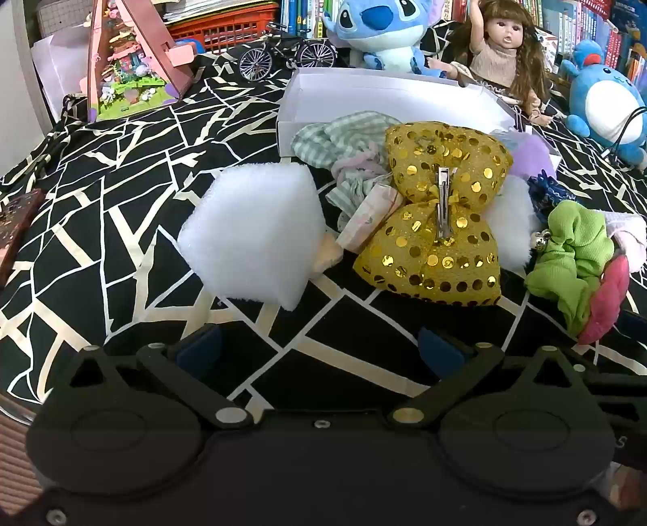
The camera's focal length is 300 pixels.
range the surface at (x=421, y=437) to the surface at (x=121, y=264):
21 centimetres
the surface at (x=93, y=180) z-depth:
26 centimetres
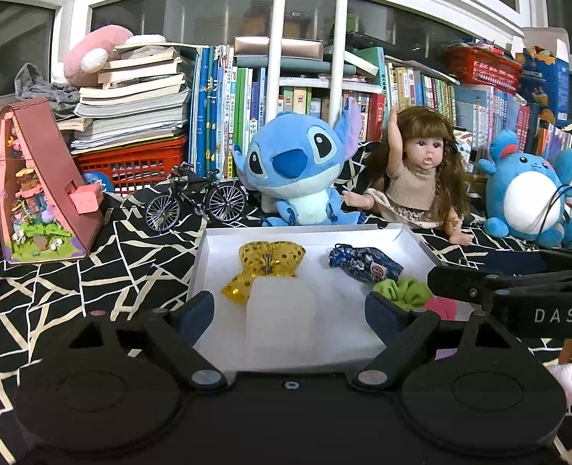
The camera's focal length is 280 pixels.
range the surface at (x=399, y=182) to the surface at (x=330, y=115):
17 centimetres
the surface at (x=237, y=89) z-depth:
44 centimetres
